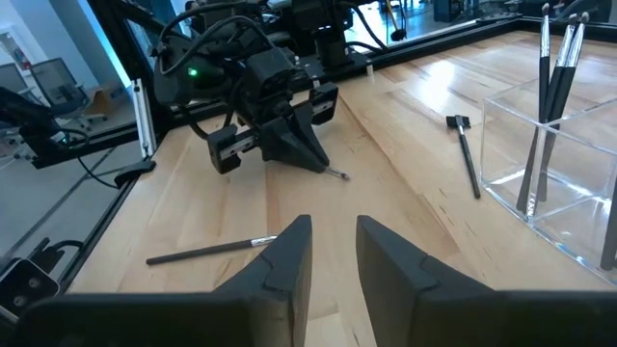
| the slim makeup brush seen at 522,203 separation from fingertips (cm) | 20.1 |
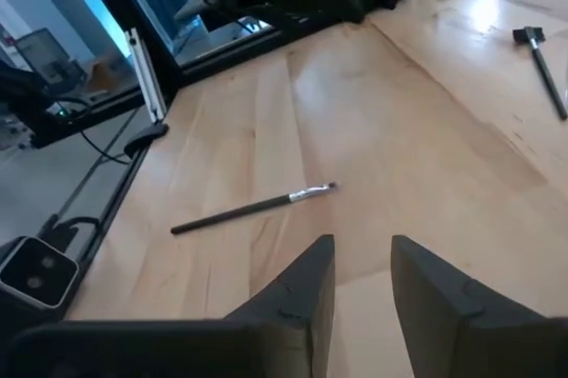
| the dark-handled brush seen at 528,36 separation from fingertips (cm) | 30.7 |
